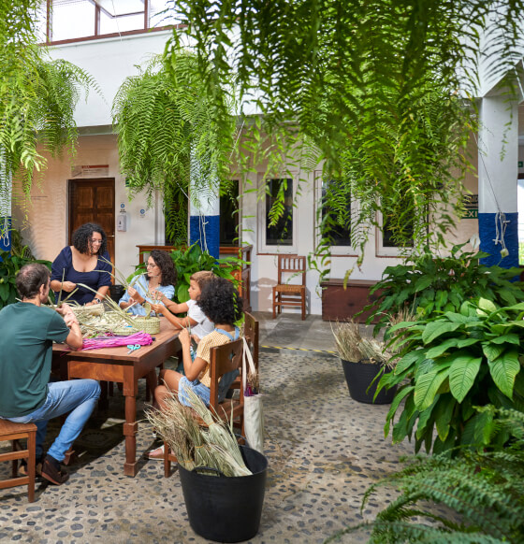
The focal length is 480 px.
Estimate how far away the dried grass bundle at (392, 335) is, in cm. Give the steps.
Opposite edges: (408, 308), (383, 348)
Real size ≈ 36.7 cm
Apparent size = √((408 - 383)² + (348 - 308)²) = 47 px
Distance = focal length × real size / apparent size = 480 × 36.7 / 47 = 374.8 cm
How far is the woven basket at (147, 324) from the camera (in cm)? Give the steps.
Opposite edges: (132, 325), (160, 325)
Real size ≈ 17.7 cm
Apparent size = 160 - 132 = 28 px
Distance = focal length × real size / apparent size = 480 × 17.7 / 28 = 303.4 cm
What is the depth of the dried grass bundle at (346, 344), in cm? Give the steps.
Opposite edges: (343, 322), (354, 362)
Real size ≈ 33.6 cm
Apparent size = √((354 - 343)² + (362 - 322)²) = 41 px
Distance = focal length × real size / apparent size = 480 × 33.6 / 41 = 393.4 cm
